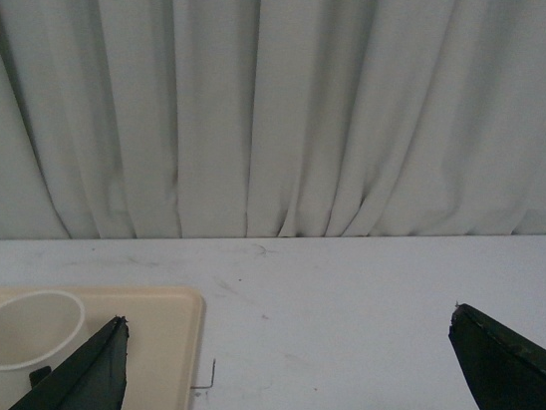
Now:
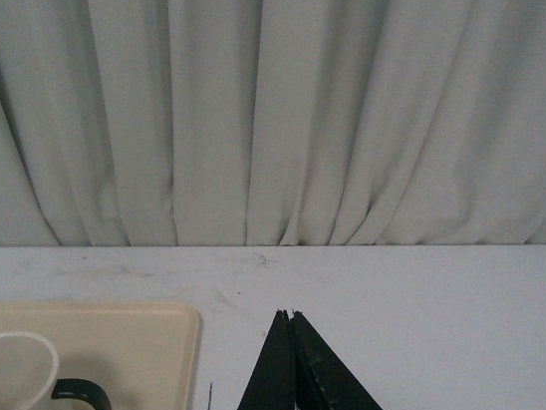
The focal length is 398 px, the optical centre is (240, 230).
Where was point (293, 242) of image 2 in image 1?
[291, 234]
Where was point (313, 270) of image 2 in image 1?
[310, 260]
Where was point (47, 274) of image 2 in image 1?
[58, 264]
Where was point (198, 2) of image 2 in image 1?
[201, 8]
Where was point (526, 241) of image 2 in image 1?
[512, 232]
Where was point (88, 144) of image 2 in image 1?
[98, 140]
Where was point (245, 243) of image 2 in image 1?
[245, 235]
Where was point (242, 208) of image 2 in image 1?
[242, 201]
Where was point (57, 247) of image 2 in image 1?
[67, 240]
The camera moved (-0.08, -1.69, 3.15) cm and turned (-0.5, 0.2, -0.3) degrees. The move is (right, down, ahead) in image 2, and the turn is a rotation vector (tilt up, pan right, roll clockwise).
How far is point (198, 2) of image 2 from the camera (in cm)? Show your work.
Match in image 1: (201, 8)
Lens distortion: small
With the camera's turn undone = (201, 8) rotated by (0.5, -0.2, 0.3) degrees = (201, 3)
Disparity in x = 201 − 198 = 3 px, too small to triangulate
Estimated depth ≈ 38.0 cm
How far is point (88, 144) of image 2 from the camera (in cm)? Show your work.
Match in image 1: (98, 140)
Lens distortion: small
With the camera's turn undone = (98, 140) rotated by (0.5, -0.2, 0.3) degrees = (97, 135)
Disparity in x = 97 − 88 = 9 px, too small to triangulate
Estimated depth ≈ 45.7 cm
